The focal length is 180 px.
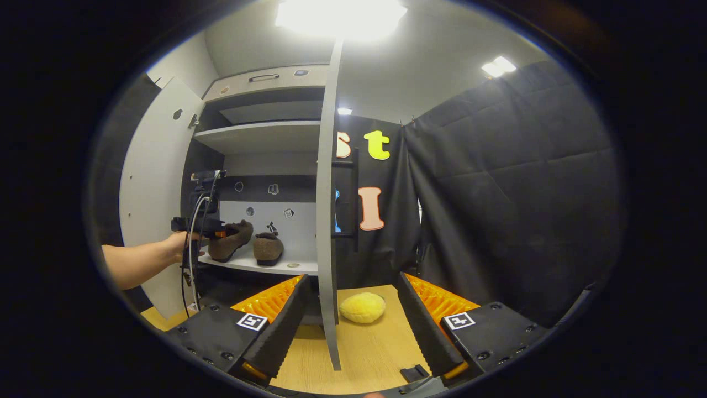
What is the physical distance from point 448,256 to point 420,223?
381mm

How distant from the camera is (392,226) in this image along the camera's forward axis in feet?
4.013

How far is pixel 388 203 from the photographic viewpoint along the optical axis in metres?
1.235

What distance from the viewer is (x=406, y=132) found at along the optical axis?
4.271 ft

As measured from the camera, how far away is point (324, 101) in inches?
7.35

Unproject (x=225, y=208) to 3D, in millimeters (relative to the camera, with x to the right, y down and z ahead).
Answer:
(-563, 27, 629)

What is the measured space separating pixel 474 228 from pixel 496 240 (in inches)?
6.00

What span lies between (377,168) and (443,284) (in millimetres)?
992

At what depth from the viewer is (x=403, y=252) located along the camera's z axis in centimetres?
120.8

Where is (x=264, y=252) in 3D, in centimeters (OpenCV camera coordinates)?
(-25.6, 16.0, 44.0)

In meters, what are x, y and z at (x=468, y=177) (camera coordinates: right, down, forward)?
(0.591, -0.152, 0.772)

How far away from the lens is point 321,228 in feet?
0.593

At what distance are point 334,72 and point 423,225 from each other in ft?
3.829

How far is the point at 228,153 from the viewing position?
0.619 m

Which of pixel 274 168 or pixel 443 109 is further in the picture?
pixel 443 109

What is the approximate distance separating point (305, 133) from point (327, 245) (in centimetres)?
48.2

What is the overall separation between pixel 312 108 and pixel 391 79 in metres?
1.114

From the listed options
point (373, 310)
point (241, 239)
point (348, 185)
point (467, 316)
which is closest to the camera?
point (467, 316)

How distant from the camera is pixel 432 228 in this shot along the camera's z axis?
104.0 centimetres

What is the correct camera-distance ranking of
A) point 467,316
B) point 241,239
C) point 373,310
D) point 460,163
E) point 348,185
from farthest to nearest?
1. point 348,185
2. point 460,163
3. point 373,310
4. point 241,239
5. point 467,316

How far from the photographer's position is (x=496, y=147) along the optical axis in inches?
23.34

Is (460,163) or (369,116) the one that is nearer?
(460,163)
